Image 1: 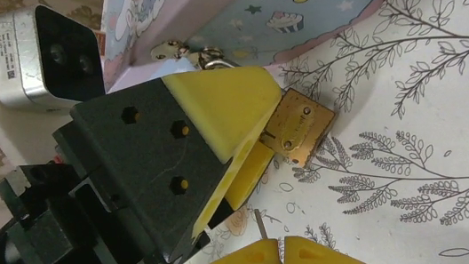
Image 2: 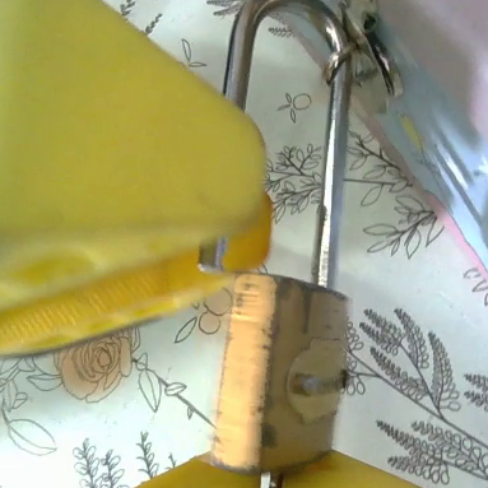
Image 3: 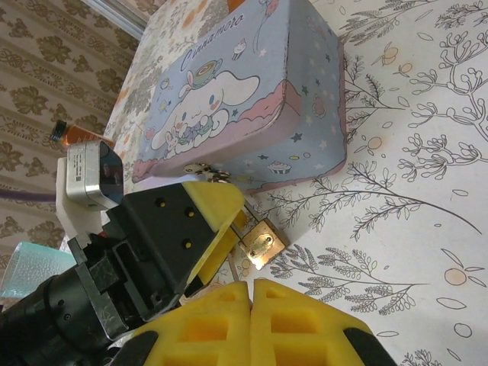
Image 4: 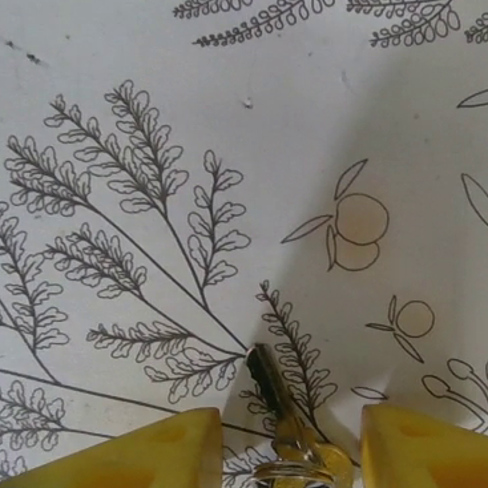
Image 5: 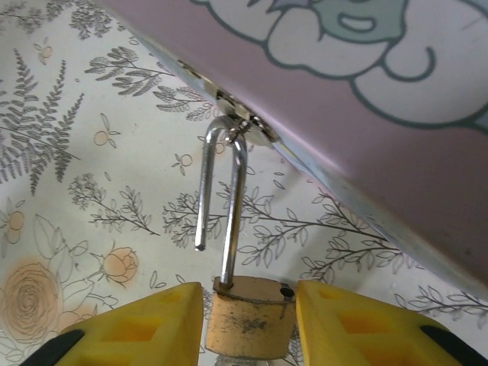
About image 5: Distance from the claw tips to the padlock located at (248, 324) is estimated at 0.01 meters.
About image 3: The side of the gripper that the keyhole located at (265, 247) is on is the right.
